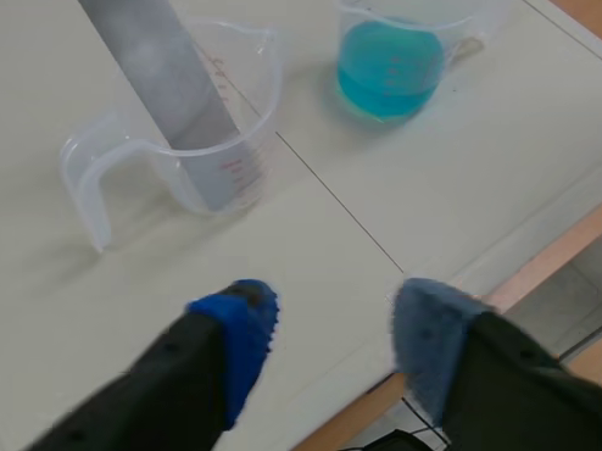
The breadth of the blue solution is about 0.071 m.
